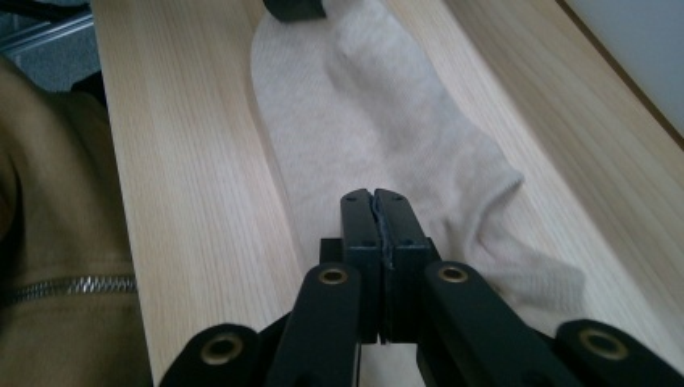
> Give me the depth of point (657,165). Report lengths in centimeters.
It's about 13 cm away.
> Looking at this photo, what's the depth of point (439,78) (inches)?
Estimated at 6 in.
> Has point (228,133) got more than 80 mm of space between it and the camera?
yes
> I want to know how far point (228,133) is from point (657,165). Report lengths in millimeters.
Approximately 178 mm.
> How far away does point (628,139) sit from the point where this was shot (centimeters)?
Its depth is about 14 cm.
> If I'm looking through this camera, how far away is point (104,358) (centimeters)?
That's 15 cm.
